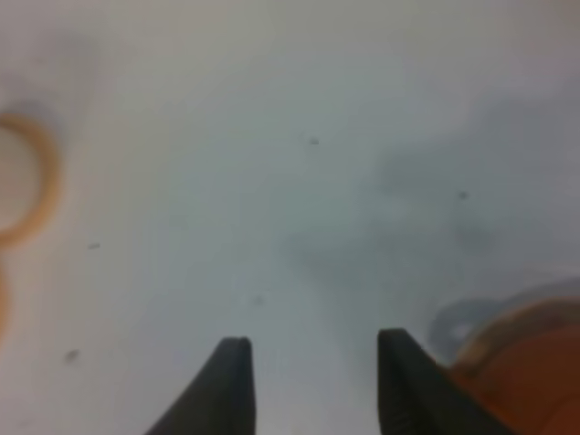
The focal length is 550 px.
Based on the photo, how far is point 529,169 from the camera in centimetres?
25.6

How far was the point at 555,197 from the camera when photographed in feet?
0.825

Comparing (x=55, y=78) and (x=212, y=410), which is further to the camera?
(x=55, y=78)

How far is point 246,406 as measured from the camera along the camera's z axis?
106 millimetres

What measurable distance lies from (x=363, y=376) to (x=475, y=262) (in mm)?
74

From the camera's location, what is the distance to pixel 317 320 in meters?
0.270

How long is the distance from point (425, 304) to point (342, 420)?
0.219 feet

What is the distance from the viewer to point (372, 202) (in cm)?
27.0

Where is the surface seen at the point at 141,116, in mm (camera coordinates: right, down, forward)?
(-78, -53, 295)

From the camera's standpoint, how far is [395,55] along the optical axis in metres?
0.272

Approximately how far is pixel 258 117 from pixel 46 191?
12.1 cm

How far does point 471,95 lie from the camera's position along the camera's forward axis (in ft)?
0.864

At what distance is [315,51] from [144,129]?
0.320 feet

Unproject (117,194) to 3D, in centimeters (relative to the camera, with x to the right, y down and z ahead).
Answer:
(-9.1, -1.2, 29.5)

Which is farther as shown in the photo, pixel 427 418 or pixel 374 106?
pixel 374 106

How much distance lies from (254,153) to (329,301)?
8.4cm

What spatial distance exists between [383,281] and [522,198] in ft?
0.240

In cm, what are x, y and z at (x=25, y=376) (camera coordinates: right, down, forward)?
(-14.0, 8.4, 29.7)

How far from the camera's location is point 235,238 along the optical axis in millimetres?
283

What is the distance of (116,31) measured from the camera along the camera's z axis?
0.301 meters
